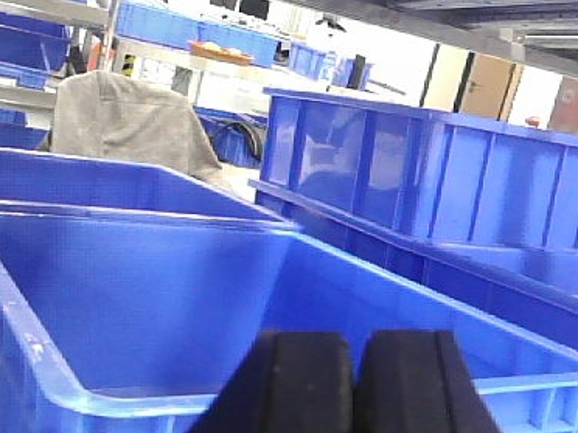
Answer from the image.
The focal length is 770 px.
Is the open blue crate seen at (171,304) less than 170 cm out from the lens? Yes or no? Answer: Yes.
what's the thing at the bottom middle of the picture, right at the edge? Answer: it's a pair of dark gripper fingers, a bit out of focus.
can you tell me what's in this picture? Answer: it shows a few big blue plastic bins up close, with a grey cloth-covered thing and shelves of blue containers behind them, and dark gripper fingers at the bottom.
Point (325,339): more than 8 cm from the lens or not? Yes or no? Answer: Yes.
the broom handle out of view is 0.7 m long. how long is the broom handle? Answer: the broom handle is 0.7 m long.
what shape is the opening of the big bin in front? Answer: roughly rectangular with rounded corners
